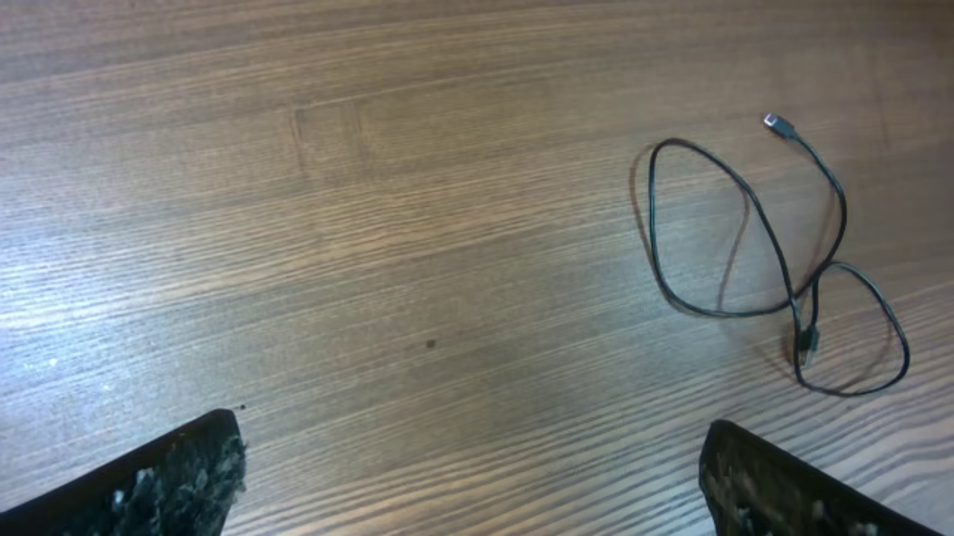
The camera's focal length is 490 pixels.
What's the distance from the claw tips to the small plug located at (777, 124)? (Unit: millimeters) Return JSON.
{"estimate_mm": 402}
